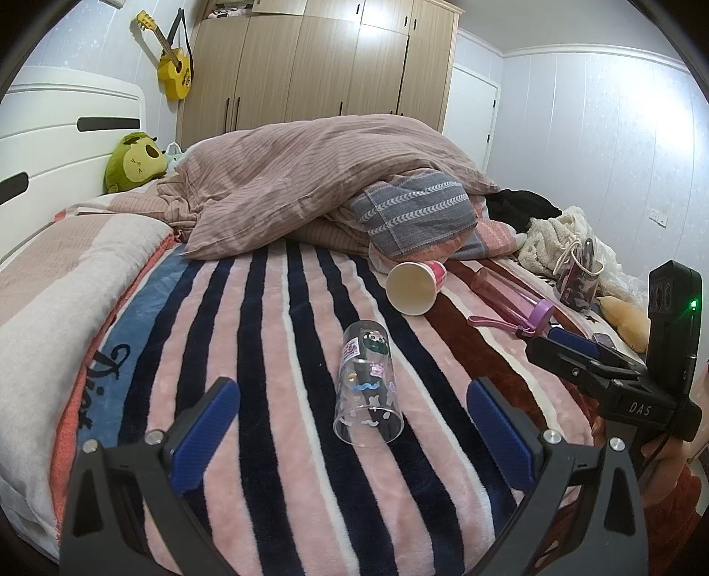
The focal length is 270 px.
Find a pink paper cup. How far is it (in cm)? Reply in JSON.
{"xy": [414, 286], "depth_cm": 40.2}
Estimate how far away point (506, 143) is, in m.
2.39
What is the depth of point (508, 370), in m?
0.32
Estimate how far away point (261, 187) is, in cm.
54.2
